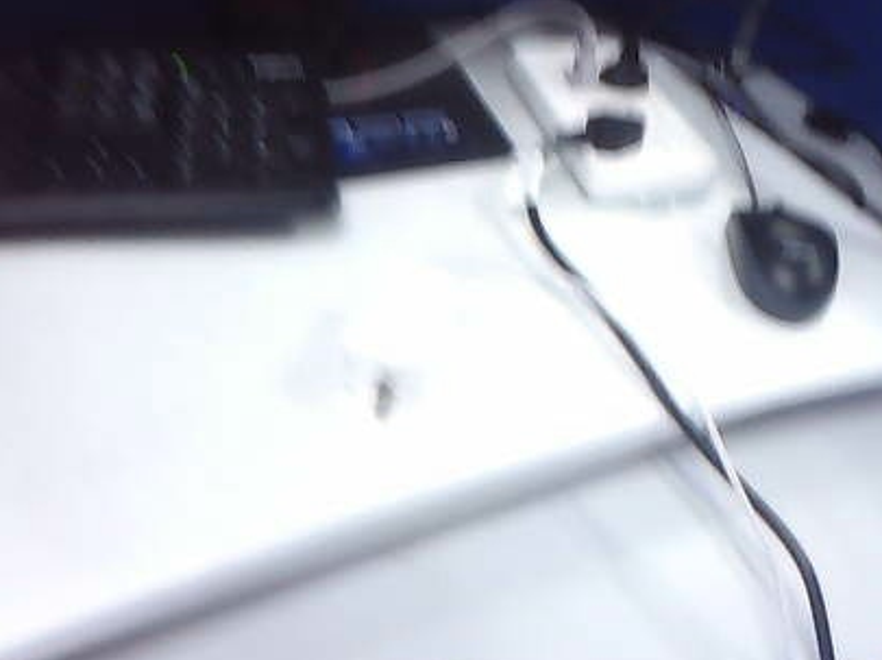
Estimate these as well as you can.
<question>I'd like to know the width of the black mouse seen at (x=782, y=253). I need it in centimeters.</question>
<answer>6.0 centimeters</answer>
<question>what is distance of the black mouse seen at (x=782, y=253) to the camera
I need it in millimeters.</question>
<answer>569 millimeters</answer>
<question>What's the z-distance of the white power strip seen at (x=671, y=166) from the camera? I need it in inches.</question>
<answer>25.0 inches</answer>
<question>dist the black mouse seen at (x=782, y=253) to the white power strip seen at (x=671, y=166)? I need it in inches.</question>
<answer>4.2 inches</answer>
